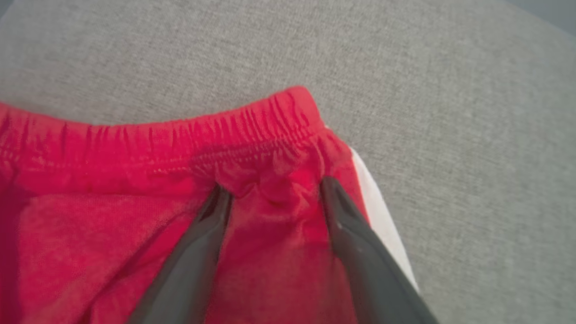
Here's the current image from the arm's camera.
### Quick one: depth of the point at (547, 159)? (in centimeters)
10.9 centimeters

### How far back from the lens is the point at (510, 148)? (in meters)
0.109 meters

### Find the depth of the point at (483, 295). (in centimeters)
9.2 centimeters

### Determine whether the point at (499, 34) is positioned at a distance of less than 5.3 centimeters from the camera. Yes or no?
no

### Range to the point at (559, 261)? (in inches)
3.8 inches

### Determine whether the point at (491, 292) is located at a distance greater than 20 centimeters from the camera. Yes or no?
no

